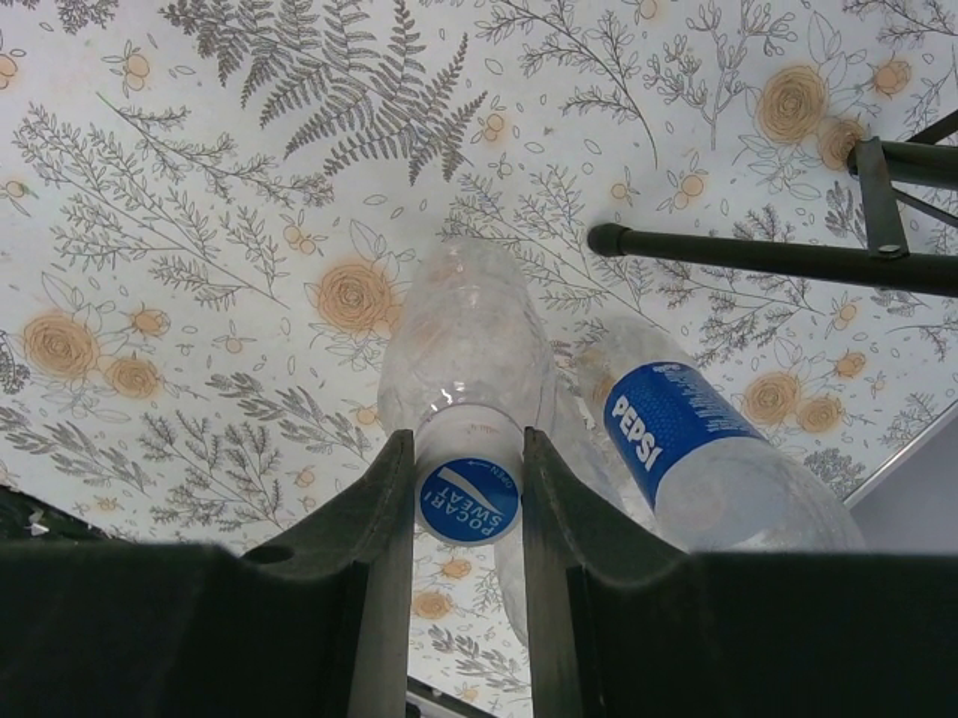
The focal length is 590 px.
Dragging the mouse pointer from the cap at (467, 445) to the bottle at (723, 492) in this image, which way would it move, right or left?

right

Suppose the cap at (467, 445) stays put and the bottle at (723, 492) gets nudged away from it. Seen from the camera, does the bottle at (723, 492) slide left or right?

right

